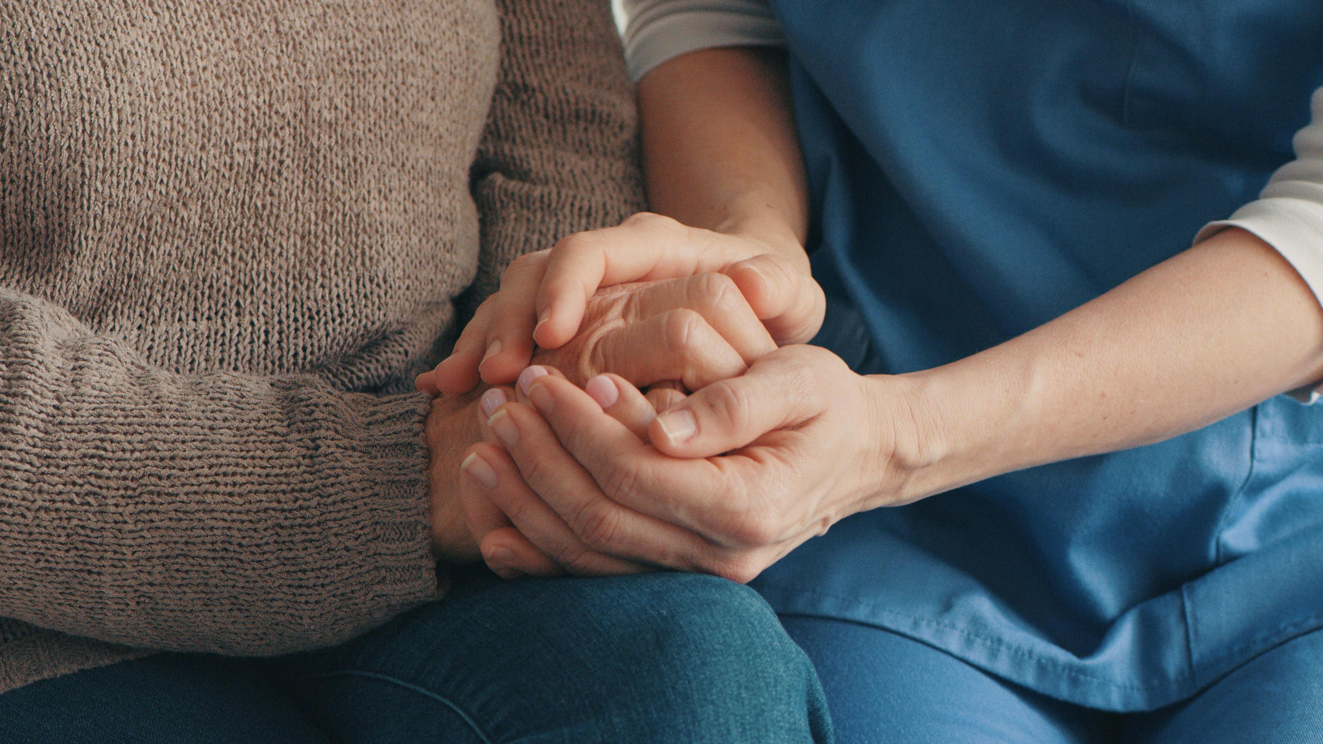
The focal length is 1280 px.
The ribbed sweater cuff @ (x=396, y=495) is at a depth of 0.496 metres.
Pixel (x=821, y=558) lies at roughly 0.584 metres from the camera.
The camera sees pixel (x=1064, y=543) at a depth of 0.563 metres.
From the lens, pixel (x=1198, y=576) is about 0.574 metres away.
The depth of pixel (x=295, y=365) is 0.540 metres.
